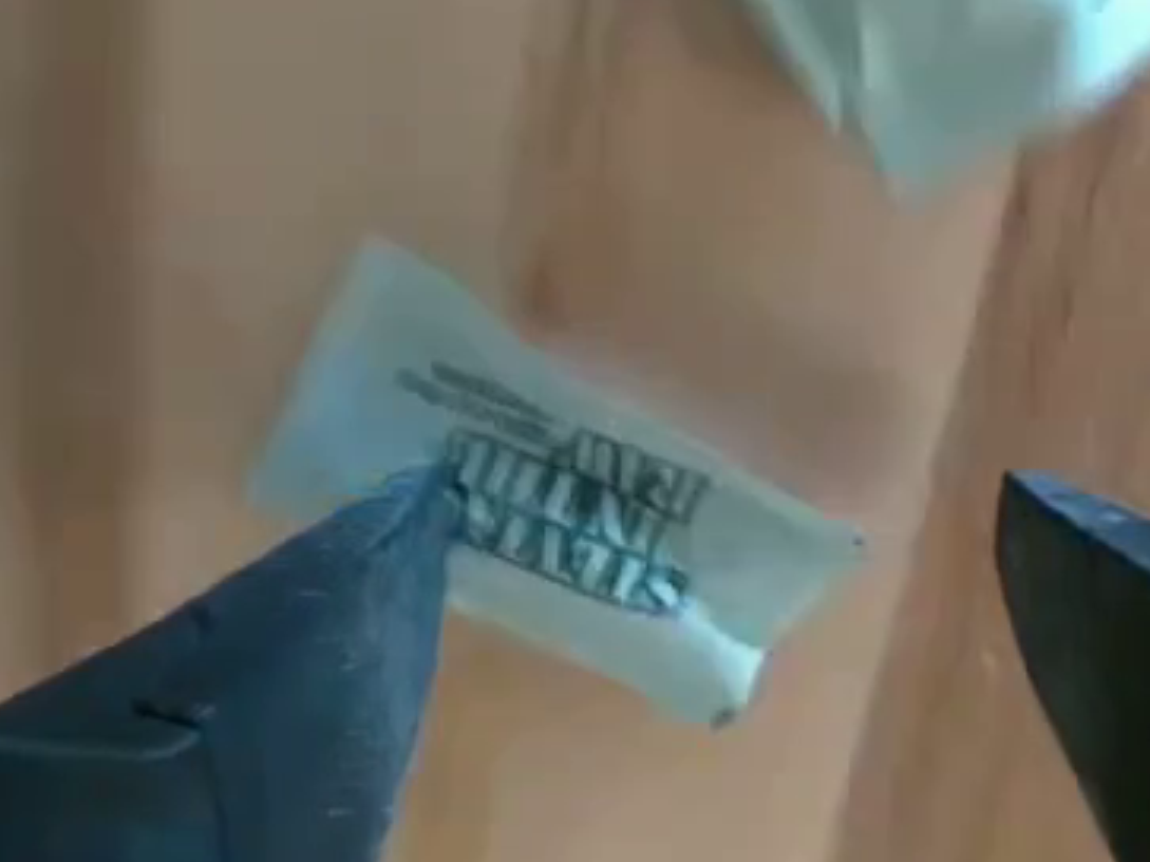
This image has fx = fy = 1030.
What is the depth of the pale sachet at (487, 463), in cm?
11.6
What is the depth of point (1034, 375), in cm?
11.1
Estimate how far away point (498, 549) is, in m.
0.12
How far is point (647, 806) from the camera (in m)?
0.13
